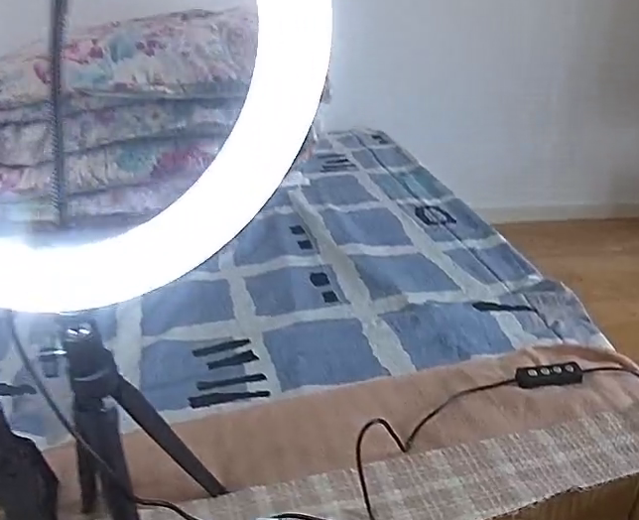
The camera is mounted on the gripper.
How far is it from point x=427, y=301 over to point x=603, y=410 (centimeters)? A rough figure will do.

28

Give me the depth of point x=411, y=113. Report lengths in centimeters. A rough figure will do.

163

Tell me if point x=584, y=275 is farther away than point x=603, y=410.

Yes.

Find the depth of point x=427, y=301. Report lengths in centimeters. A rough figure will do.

75

